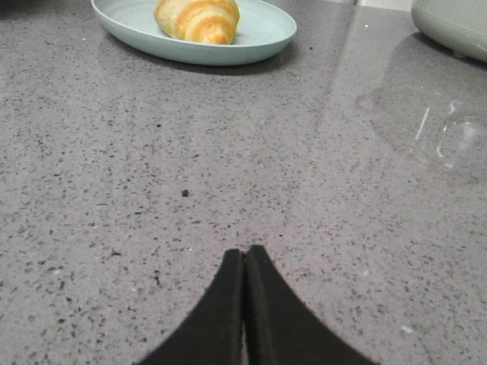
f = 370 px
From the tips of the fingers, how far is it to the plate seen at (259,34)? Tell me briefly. Straight-line range from the fingertips to the plate seen at (259,34): 0.356 m.
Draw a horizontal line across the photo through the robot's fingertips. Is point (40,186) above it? Yes.
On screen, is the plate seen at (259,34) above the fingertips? Yes.
